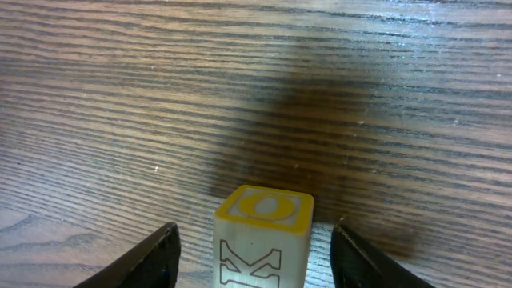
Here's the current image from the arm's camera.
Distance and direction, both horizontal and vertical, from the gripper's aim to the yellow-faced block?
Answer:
0.1 inches to the right and 0.6 inches up
